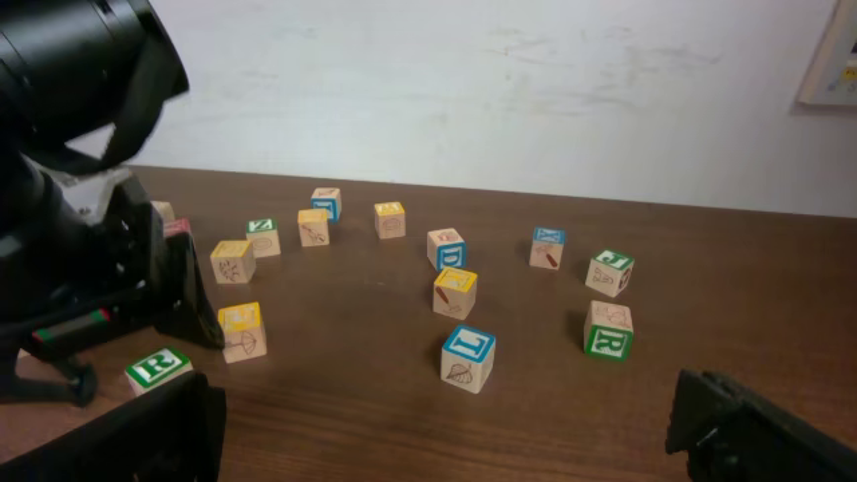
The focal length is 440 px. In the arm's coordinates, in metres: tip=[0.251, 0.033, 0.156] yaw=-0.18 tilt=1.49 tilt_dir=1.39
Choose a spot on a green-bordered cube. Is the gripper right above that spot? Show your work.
Green-bordered cube: pixel (608, 328)
Where the gripper would land: below the image
Offset right in the image ≈ 0.140 m
Offset up in the image ≈ 0.192 m
Image right, in the arm's axes = (cos(yaw), sin(yaw)) = (cos(-0.18), sin(-0.18)) = (0.984, -0.179)
Image up, in the arm's axes = (-sin(yaw), cos(yaw)) = (0.179, 0.984)
Move = offset right * image right + offset up * image up = 0.140 * (0.984, -0.179) + 0.192 * (0.179, 0.984) = (0.172, 0.164) m
Target = tip + move = (0.251, 0.033) + (0.172, 0.164) = (0.423, 0.197) m
Length of the move = sqrt(0.172^2 + 0.164^2) = 0.238 m
Lined up (within 0.02 m)? 0.238 >= 0.02, so no
